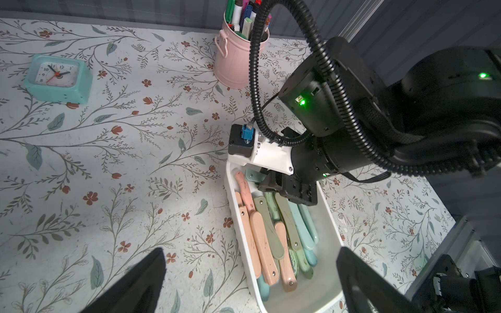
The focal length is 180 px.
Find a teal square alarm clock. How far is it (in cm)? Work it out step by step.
Position in the image: (58, 80)
Edge pixels: (55, 101), (61, 57)
Size in pixels = √((61 - 55)² + (101 - 57)²) = 44 px
Physical size ≈ 6.7 cm
Depth = focal length · physical size / size in pixels = 180 · 6.7 / 44 = 27.4 cm
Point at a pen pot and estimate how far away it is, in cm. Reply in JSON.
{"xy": [233, 47], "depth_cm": 33.4}
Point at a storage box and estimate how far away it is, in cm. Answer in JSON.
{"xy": [317, 294], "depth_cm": 26.0}
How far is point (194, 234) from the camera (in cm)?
27.2
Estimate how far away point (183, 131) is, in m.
0.33
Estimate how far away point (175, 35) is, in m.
0.41
